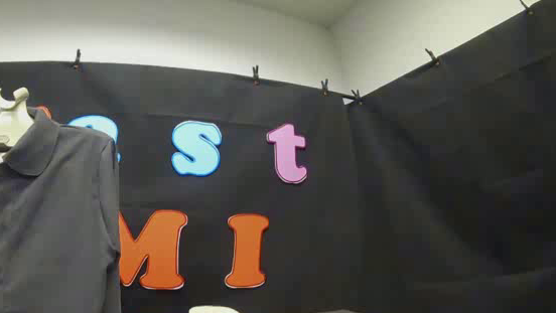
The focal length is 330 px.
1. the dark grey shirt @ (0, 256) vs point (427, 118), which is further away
point (427, 118)
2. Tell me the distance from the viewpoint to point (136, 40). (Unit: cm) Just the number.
207.5
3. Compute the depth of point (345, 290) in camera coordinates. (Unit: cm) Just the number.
134.6
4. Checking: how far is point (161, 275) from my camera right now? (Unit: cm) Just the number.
102.4
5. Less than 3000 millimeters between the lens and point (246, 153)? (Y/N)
Y.
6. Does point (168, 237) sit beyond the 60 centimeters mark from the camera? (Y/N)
Y.
